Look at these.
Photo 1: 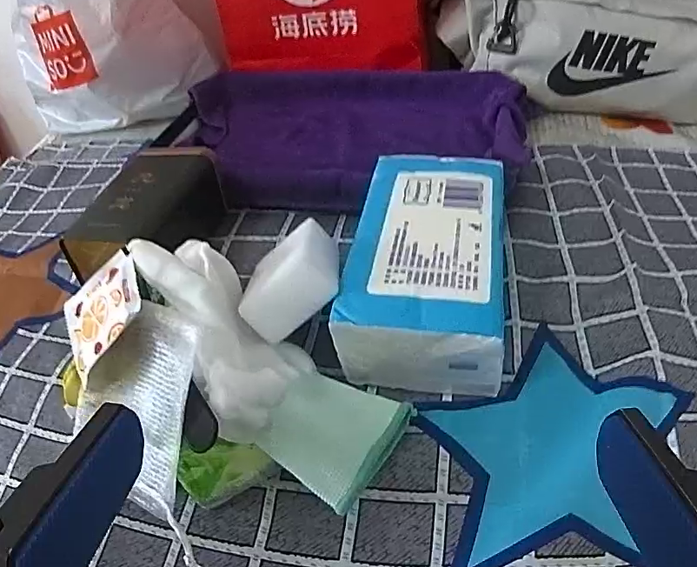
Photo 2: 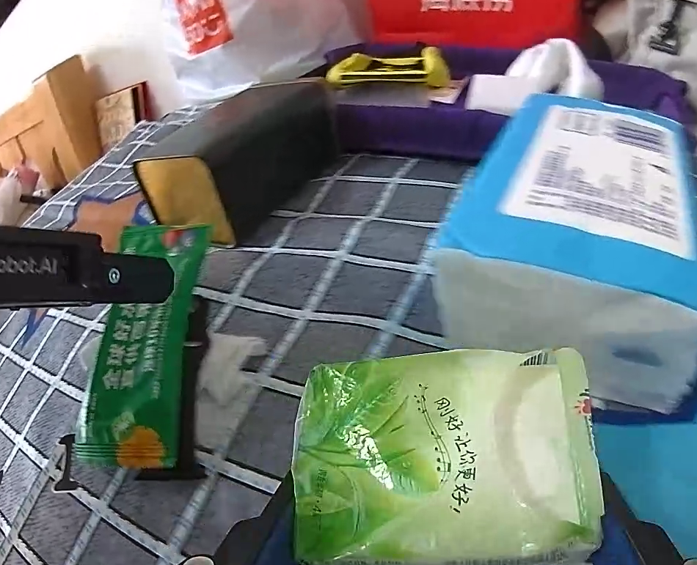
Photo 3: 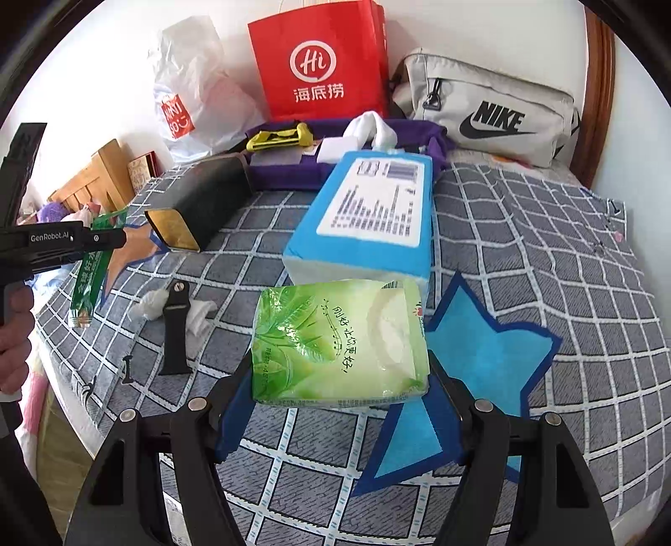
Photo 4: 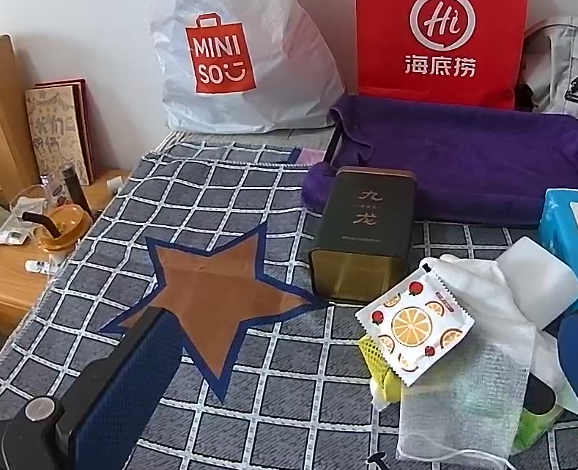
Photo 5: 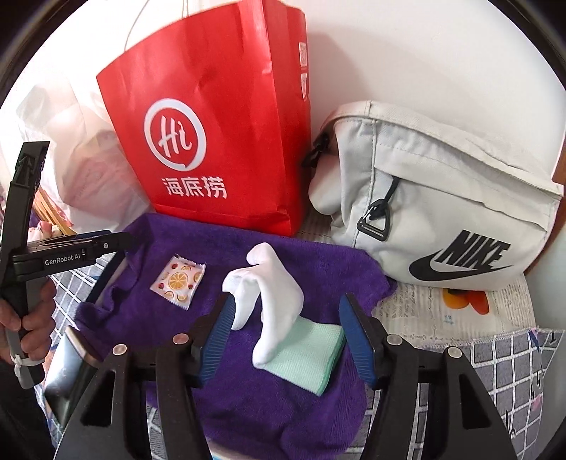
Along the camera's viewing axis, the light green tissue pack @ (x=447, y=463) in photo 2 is 9 cm out.
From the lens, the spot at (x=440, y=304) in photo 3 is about 18 cm away.
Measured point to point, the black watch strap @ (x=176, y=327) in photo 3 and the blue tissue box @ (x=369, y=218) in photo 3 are 18 cm apart.
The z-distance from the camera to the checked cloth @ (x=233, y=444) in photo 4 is 30 cm.
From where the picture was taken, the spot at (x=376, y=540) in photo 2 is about 9 cm away.
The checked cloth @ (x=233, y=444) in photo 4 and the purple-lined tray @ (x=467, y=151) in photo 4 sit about 44 cm from each other.
